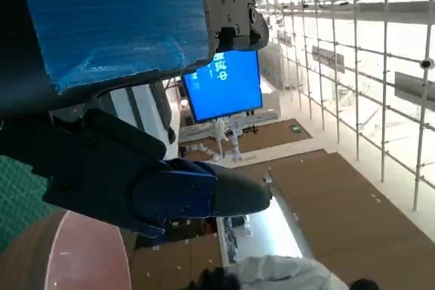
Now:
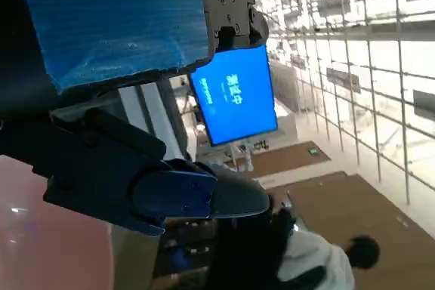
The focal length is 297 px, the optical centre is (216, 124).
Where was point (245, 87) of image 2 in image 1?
[231, 64]
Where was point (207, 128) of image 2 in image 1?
[191, 103]
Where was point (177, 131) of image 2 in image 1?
[160, 107]
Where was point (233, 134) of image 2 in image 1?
[218, 110]
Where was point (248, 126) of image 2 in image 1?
[233, 103]
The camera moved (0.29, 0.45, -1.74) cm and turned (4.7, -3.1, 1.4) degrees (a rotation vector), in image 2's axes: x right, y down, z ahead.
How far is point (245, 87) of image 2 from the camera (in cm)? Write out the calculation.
Match in image 1: (231, 64)
Lens distortion: small
Corrected for the turn = (231, 64) rotated by (-4.7, 3.1, -1.4) degrees = (246, 88)
Shift in x = 246 - 245 = 1 px, too small to triangulate
Depth by eye: about 134.6 cm
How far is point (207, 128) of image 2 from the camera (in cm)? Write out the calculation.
Match in image 1: (191, 103)
Lens distortion: small
Corrected for the turn = (191, 103) rotated by (-4.7, 3.1, -1.4) degrees = (207, 128)
Shift in x = 207 - 207 = 0 px, too small to triangulate
Depth by eye: about 142.3 cm
